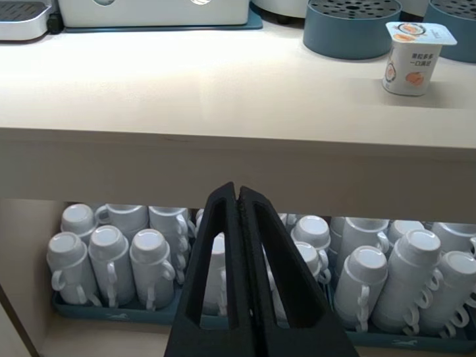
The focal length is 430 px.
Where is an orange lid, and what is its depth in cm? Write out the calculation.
Position in the image: (423, 33)
Opposite edges: (389, 31), (452, 35)
Span in the image = sqrt((452 - 389)^2 + (35 - 31)^2) = 63 px
Physical span: about 6.2 cm
Depth = focal length * physical span / span in the image = 430 * 6.2 / 63 = 42.3 cm
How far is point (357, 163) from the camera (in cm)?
42.3
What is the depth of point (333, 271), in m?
0.834
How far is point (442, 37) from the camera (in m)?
0.439
